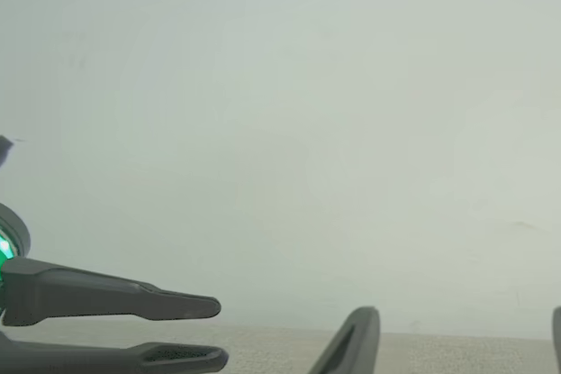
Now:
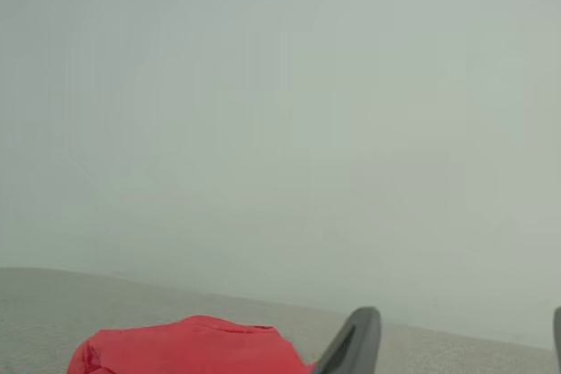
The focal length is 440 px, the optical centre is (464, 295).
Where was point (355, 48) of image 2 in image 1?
[185, 19]
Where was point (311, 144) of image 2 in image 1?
[150, 134]
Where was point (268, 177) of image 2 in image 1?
[106, 175]
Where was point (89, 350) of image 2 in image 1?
out of view
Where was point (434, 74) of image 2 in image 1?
[281, 45]
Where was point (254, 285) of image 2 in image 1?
hidden
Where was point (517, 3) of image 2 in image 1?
out of view
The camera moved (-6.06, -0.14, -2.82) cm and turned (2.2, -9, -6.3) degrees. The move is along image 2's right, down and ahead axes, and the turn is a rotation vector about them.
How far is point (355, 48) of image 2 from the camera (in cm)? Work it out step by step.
In image 1: (185, 19)
Lens distortion: too large to triangulate
Depth by eye ≈ 57.1 cm
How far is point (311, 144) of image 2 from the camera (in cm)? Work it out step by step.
In image 1: (150, 134)
Lens distortion: too large to triangulate
Depth by eye ≈ 62.3 cm
